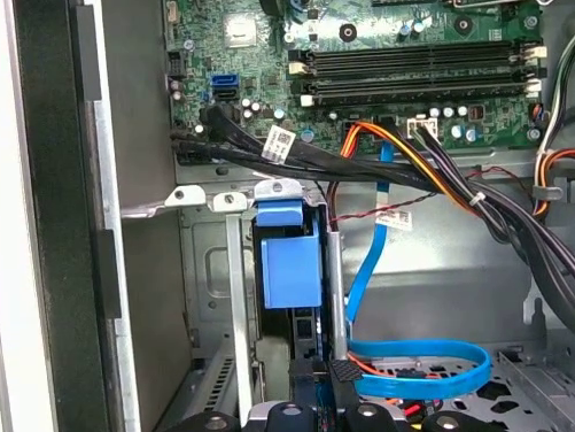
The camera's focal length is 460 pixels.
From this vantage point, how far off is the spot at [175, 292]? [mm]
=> Roughly 301 millimeters from the viewpoint.
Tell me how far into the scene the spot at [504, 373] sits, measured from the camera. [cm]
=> 30.2 centimeters, roughly.
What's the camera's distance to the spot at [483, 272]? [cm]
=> Approximately 32.5 centimeters.
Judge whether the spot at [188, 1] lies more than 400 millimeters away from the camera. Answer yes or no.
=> no
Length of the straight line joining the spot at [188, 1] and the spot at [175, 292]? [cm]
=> Around 19.1 centimeters, point to point.
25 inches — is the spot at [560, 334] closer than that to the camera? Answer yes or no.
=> yes
